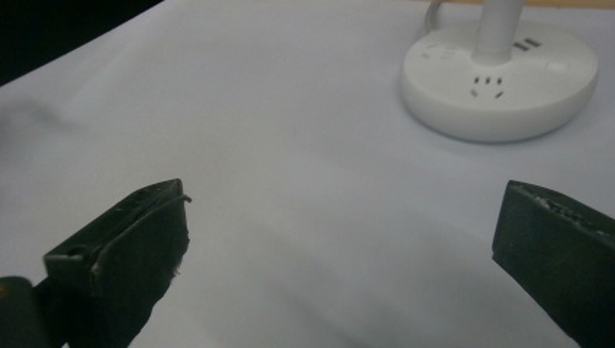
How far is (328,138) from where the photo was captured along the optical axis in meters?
0.238

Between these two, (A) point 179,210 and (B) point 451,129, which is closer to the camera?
(A) point 179,210

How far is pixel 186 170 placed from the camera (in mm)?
247

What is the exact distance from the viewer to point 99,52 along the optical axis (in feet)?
1.549

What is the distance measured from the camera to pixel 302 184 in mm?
212

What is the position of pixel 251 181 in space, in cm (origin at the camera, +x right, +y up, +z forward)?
(-3.9, -0.6, 22.4)

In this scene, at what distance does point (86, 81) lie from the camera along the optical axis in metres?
0.407

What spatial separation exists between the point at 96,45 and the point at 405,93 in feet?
1.677

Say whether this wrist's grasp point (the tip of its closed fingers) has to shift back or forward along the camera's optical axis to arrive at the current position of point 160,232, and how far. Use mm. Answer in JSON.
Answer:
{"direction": "back", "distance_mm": 38}

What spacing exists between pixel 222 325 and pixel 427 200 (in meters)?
0.131

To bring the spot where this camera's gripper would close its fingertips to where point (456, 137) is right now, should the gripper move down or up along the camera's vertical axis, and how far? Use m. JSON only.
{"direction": "up", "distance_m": 0.031}

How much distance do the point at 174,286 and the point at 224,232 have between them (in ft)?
0.134

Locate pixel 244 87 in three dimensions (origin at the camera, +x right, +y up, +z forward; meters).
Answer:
(-0.062, 0.086, 0.313)

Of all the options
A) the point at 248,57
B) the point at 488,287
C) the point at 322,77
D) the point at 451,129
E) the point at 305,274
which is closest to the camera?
the point at 488,287

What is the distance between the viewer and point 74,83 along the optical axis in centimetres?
41.3

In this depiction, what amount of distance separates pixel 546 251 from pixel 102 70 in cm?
50.8

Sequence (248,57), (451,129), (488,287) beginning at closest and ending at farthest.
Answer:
(488,287) → (451,129) → (248,57)

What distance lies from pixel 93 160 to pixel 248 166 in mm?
157

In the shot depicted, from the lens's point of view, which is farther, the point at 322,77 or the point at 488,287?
the point at 322,77

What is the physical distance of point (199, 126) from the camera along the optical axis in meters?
0.284

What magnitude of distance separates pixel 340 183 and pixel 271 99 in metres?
0.124

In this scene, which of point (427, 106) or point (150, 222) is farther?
point (427, 106)

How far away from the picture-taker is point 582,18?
27.8 centimetres

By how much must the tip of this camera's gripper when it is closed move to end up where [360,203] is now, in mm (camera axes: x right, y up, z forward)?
(24, -12, 80)

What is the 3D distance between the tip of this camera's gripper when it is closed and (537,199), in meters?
0.060

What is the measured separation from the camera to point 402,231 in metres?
0.174

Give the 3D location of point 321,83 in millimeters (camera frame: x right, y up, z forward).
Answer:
(13, 83, 291)
